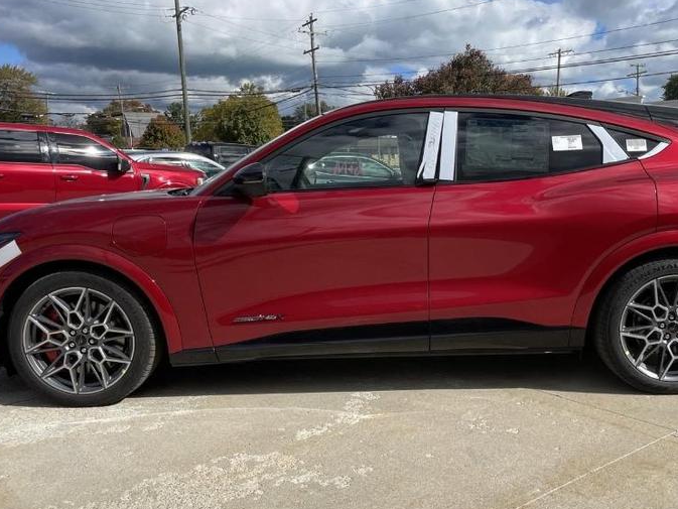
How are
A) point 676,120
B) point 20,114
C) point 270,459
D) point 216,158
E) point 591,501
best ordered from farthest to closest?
1. point 20,114
2. point 216,158
3. point 676,120
4. point 270,459
5. point 591,501

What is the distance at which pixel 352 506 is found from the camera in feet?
8.80

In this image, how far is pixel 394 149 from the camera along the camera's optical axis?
369 centimetres

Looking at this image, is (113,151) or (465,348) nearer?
(465,348)

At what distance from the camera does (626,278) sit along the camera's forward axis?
3.53 m

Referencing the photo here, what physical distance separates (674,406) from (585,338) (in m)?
0.58

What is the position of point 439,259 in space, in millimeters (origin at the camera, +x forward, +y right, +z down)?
(3541, 534, 27)

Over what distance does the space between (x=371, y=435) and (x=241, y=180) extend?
148cm

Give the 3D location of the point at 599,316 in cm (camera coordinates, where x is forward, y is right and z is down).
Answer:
(361, 144, 34)

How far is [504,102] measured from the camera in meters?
3.71

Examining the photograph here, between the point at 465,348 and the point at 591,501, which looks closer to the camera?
the point at 591,501

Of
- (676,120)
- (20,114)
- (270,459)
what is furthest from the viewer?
(20,114)

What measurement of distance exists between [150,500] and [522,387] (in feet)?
7.06

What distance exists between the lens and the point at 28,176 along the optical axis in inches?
392

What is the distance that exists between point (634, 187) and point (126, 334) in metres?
2.84

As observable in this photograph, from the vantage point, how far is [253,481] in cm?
294

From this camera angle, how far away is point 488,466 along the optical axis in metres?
2.94

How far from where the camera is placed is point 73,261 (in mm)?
3771

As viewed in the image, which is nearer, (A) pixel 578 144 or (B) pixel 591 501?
(B) pixel 591 501

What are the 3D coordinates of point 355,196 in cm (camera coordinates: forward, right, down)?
(360, 9, -31)

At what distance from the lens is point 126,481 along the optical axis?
3005 mm

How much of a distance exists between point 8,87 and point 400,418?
234ft

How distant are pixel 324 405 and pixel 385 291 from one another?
0.73 meters
